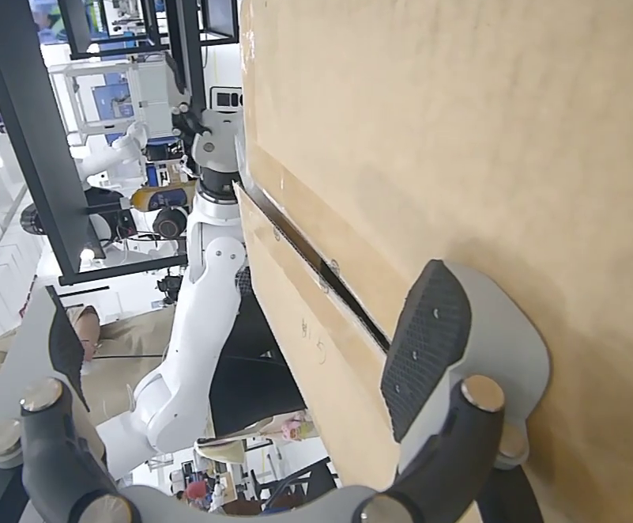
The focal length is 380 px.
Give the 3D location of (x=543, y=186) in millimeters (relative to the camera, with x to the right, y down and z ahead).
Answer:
(41, -13, 73)

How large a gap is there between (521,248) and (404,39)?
59 mm

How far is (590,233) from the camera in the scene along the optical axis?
69 millimetres

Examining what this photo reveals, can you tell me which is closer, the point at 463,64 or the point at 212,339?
the point at 463,64

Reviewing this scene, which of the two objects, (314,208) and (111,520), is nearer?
(111,520)

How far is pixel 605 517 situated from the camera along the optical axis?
0.080m

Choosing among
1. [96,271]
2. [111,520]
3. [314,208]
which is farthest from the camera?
[96,271]

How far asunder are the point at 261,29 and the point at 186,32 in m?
0.540

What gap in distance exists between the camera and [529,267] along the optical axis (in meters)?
0.081

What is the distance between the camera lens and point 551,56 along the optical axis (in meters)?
0.064

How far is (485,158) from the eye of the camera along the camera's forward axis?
0.275 feet

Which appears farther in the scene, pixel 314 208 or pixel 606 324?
pixel 314 208

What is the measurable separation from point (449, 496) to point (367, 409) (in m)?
0.112

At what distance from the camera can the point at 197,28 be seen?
2.056 feet

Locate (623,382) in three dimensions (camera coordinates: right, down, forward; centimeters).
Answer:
(5.3, 2.1, 7.1)

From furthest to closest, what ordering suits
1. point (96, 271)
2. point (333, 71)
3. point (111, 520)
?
1. point (96, 271)
2. point (333, 71)
3. point (111, 520)

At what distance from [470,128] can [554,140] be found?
0.066ft

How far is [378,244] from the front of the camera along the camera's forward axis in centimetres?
13.6

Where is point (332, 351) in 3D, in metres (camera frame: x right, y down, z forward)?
(0.008, 0.047, 0.201)

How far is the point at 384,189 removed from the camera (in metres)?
0.124

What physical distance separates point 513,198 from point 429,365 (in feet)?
0.128

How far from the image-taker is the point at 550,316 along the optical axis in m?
0.079
